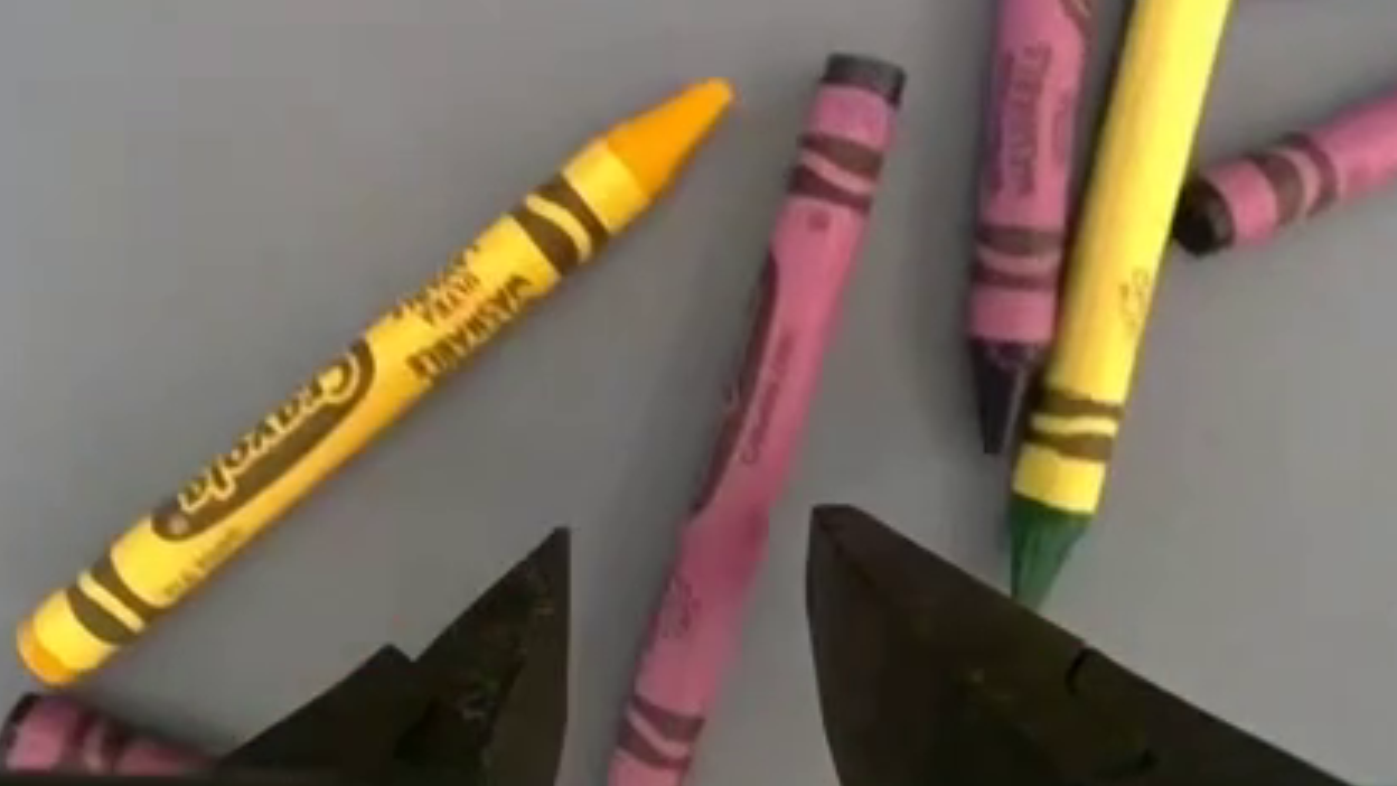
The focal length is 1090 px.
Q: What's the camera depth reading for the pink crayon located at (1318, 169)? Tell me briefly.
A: 0.110m.
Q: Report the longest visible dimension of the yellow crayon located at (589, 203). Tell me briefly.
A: Probably 0.094m.
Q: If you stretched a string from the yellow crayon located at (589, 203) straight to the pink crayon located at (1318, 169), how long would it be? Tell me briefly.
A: About 0.075m, straight-line.
